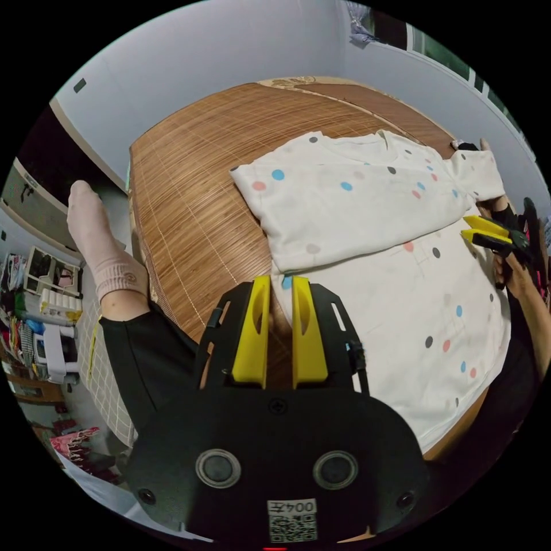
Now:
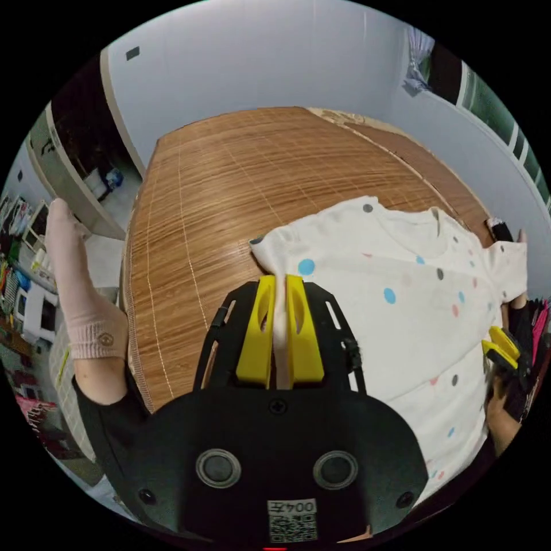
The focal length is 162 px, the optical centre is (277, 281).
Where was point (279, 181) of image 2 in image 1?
[242, 141]
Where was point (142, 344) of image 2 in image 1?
[160, 272]
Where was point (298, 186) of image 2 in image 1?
[257, 140]
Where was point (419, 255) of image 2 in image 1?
[367, 162]
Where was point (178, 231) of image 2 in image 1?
[173, 193]
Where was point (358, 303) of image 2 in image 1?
[313, 193]
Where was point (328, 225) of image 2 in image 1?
[283, 156]
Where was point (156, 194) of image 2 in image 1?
[147, 180]
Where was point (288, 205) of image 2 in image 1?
[251, 153]
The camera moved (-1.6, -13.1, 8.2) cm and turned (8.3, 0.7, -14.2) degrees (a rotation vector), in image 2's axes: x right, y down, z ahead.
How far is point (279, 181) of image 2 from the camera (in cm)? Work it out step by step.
Same point in image 1: (242, 141)
Lens distortion: too large to triangulate
Depth ≈ 33.2 cm
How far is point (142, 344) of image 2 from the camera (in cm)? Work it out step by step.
Same point in image 1: (160, 272)
Lens distortion: too large to triangulate
Depth ≈ 18.6 cm
